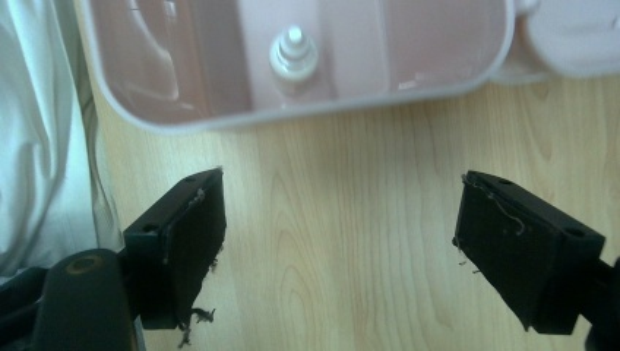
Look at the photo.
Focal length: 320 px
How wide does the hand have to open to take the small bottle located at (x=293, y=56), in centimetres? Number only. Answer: 3.5
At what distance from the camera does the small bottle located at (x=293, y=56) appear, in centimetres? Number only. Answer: 23.7
